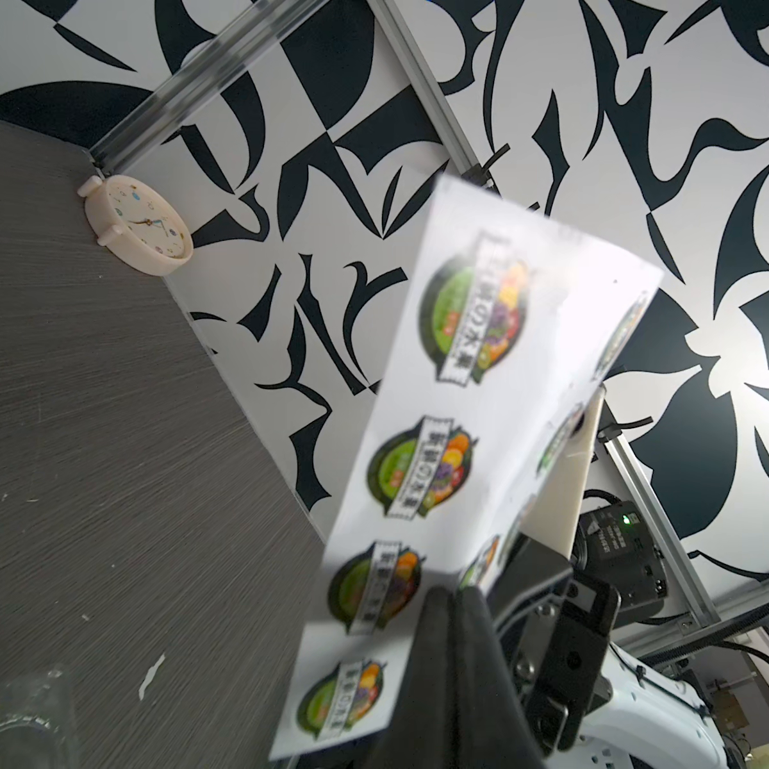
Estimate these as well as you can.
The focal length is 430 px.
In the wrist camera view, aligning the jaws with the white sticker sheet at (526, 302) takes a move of 1 cm to the right and 6 cm up.
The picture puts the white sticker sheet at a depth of 7 cm.
